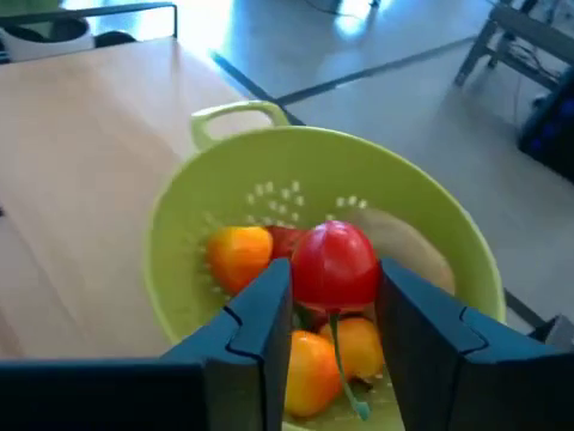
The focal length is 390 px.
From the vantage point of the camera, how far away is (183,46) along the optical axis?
374mm

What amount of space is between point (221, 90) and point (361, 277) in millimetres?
284

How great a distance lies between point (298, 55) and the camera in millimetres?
2527

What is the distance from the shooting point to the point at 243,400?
4.7cm

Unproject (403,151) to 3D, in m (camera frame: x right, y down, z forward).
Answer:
(0.632, -0.346, 2.073)

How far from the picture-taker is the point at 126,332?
0.191 m

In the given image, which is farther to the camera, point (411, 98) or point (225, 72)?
point (411, 98)

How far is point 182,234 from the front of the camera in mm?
176

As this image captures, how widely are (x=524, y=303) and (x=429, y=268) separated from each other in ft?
5.593

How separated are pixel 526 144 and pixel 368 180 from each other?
249.1 centimetres

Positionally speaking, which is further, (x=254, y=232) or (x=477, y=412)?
(x=254, y=232)

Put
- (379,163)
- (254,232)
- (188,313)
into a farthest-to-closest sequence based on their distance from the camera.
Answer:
(379,163) > (254,232) > (188,313)

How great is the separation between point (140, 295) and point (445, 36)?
3716 millimetres

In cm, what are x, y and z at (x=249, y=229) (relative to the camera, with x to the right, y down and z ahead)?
(-1.8, 0.7, 19.1)

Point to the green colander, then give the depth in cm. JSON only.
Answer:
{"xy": [450, 241], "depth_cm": 19.4}

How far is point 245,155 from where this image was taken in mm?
198

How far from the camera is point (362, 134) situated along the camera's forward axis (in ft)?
6.871

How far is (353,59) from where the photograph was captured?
103.95 inches
